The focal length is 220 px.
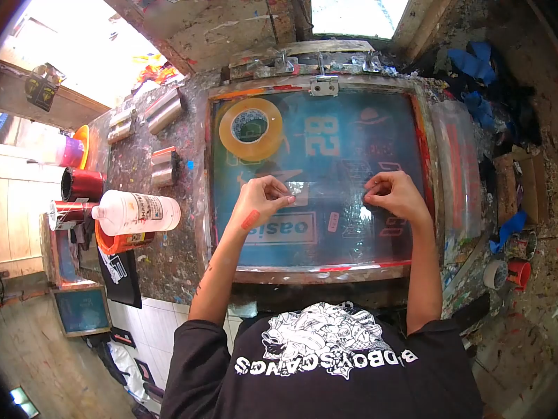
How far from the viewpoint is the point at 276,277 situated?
42.3cm

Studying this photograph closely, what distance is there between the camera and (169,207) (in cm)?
44.6

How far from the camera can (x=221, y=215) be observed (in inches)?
18.83

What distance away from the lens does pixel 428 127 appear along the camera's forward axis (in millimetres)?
377

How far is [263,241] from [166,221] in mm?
227

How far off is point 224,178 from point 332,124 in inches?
10.68

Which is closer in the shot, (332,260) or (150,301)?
(332,260)

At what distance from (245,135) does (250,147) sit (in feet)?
0.214

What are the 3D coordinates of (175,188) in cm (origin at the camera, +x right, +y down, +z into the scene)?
(-26.3, -5.4, 50.0)

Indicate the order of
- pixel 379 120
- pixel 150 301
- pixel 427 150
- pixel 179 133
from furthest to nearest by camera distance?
pixel 150 301 > pixel 179 133 > pixel 379 120 > pixel 427 150

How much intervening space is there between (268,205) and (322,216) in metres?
0.128

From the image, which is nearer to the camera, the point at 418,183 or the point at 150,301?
the point at 418,183

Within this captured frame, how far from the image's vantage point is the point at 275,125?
41.7cm

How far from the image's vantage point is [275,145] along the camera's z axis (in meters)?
0.430

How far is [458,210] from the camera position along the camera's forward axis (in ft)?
1.298

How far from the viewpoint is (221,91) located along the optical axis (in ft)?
1.455

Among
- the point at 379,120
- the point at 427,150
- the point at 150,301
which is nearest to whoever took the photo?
the point at 427,150

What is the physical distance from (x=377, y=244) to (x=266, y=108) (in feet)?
1.226

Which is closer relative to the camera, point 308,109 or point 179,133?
point 308,109

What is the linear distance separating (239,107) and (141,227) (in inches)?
12.52

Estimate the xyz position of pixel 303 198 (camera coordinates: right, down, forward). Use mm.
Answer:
(52, -23, 453)

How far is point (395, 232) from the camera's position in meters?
0.422

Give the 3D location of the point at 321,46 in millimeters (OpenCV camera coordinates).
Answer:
(110, -442, 452)
